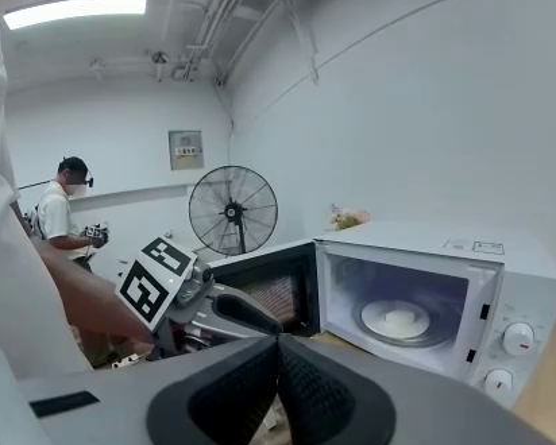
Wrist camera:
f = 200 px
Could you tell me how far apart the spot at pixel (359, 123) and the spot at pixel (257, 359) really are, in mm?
about 1441 millimeters
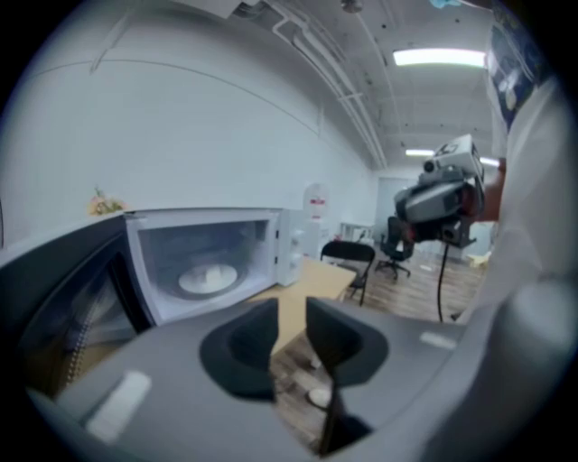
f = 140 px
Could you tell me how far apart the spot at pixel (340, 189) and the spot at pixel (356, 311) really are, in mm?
about 2483 millimeters
